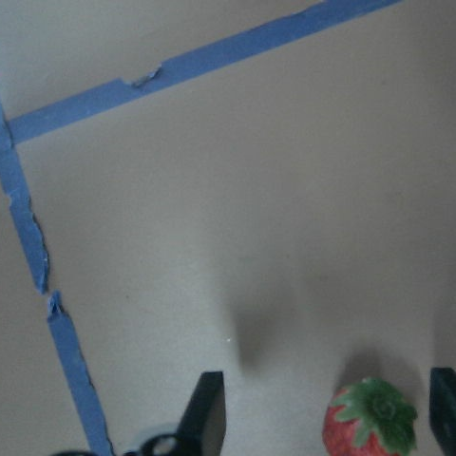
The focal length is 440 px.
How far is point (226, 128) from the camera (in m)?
0.17
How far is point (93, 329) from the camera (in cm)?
17.3
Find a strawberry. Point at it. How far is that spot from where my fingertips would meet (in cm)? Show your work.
Where the fingertips would meet: pixel (325, 388), depth: about 16.0 cm
Strawberry: pixel (370, 417), depth: about 14.2 cm
Ahead = object depth - fingertip depth = 14.2 - 16.0 = -1.8 cm
Right of the fingertips: about 1.3 cm
Down from the fingertips: about 0.3 cm
Straight-line distance = sqrt(ahead^2 + right^2 + down^2) = sqrt((-1.8)^2 + 1.3^2 + 0.3^2) = 2.2 cm
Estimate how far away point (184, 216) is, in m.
0.17
